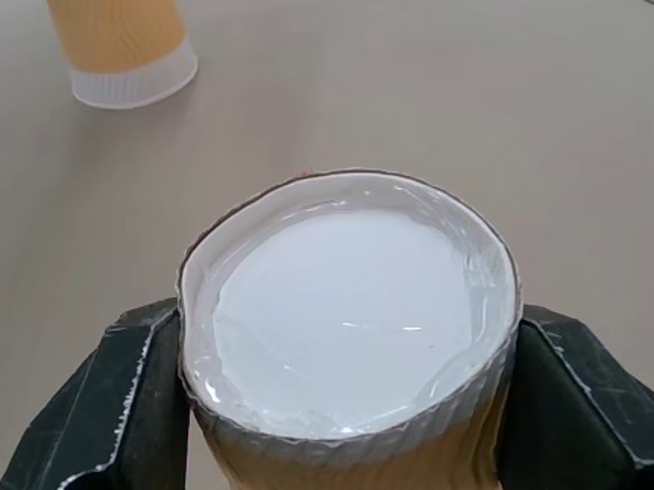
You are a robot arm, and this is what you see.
Prompt: Camera-to-spot at pixel column 125, row 319 range, in cm? Return JSON.
Response: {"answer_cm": 8.7}

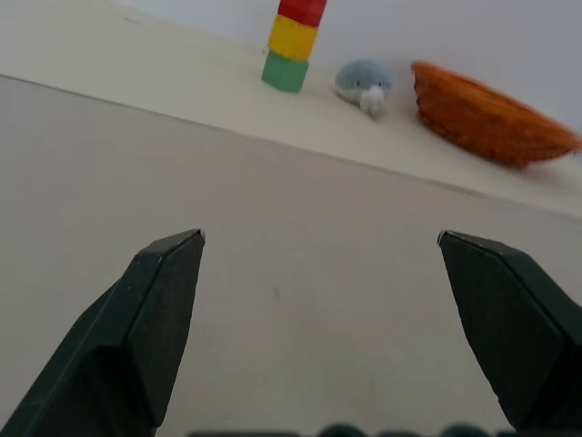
Prompt: Camera-to-spot at pixel column 122, row 300 range, in cm? Return JSON.
Response: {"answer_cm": 6.4}

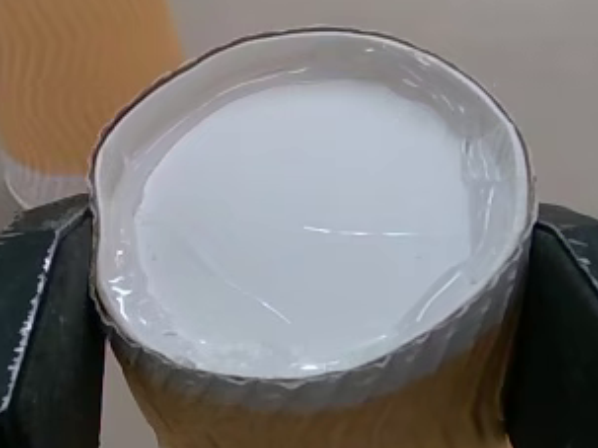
Prompt: Camera-to-spot at pixel column 318, row 287 range, in cm? Return JSON.
Response: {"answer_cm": 8.3}

